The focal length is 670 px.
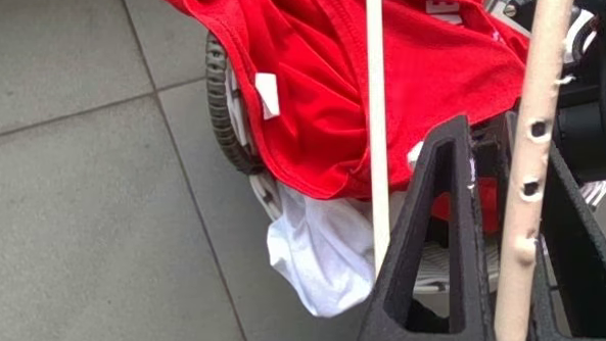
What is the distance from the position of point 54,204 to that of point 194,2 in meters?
0.39

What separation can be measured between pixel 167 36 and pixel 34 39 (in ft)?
0.45

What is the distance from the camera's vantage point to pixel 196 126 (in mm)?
827

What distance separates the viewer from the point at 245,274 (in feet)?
2.72

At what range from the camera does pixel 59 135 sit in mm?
786

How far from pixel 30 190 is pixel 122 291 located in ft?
0.48

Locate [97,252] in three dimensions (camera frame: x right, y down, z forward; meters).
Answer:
(-0.222, 0.091, 0.789)

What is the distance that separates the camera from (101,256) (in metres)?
0.79

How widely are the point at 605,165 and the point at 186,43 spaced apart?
0.60 meters

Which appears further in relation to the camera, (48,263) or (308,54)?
(48,263)

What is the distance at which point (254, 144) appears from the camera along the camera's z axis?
453 millimetres

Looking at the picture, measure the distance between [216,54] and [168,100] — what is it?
403mm

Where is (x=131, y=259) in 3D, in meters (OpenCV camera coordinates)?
(-0.189, 0.101, 0.798)

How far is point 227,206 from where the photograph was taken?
82.8 centimetres

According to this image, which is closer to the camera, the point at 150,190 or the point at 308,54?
the point at 308,54

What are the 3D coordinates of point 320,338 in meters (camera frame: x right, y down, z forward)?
(0.024, 0.213, 0.853)

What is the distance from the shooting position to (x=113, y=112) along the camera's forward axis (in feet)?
2.63

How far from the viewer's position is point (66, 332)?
77.9 cm

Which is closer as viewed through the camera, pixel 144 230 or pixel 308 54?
pixel 308 54

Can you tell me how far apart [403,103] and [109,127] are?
446mm

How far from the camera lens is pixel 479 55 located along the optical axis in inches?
18.39
